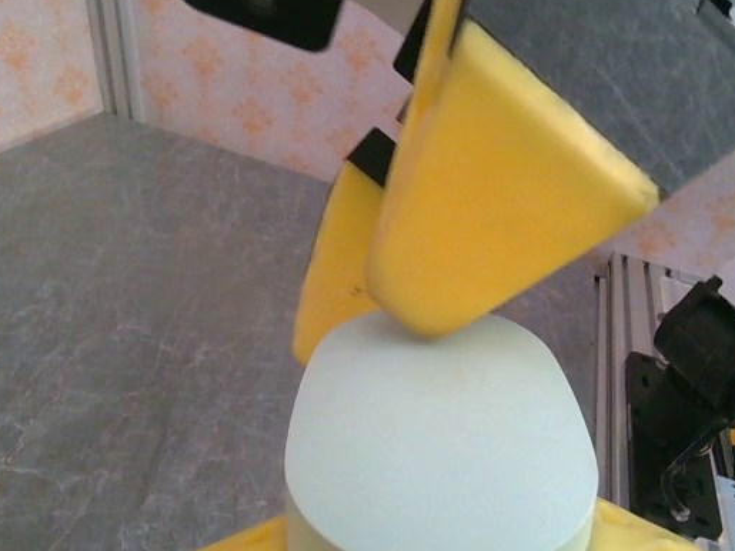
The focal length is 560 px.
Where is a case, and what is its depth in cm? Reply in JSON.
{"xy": [440, 437], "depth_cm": 6.8}
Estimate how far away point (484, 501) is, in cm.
6.1
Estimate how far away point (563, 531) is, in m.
0.060
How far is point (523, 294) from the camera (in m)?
0.632
